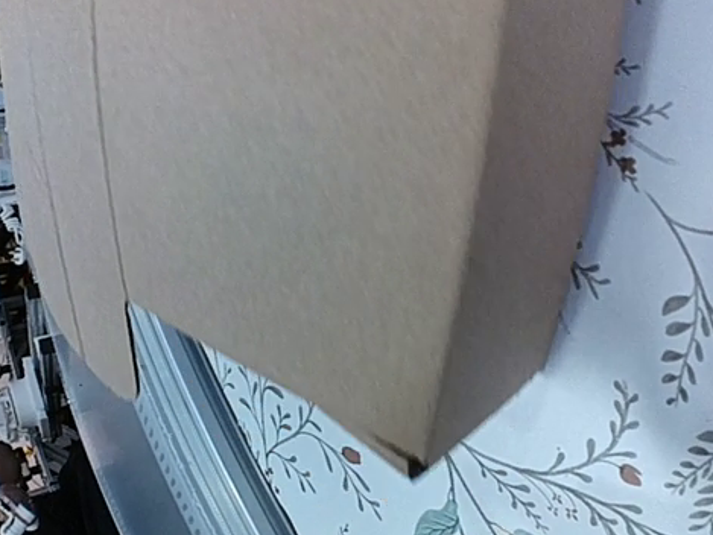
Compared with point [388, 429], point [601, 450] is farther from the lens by 2.5 cm.
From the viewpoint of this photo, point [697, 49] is 8.5 cm away.
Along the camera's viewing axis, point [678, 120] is 9.1 cm out.
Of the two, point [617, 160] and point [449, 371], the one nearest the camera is point [449, 371].
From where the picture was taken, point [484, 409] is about 9.9 cm away.
